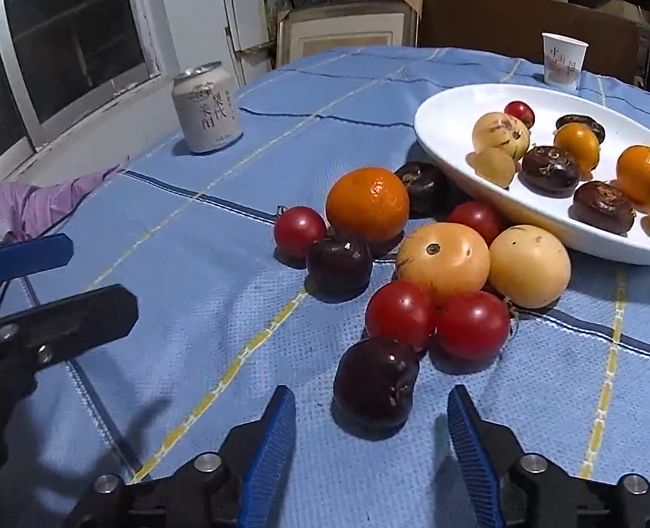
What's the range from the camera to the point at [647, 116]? Its depth is about 13.4 in.
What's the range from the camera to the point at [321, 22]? Its depth is about 50.9 in.
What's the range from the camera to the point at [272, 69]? Its depth is about 61.7 in.
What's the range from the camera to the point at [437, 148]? Its depth is about 7.9 in.
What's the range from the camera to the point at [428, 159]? Its depth is about 10.5 in.
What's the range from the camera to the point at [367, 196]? Its depth is about 7.3 in.
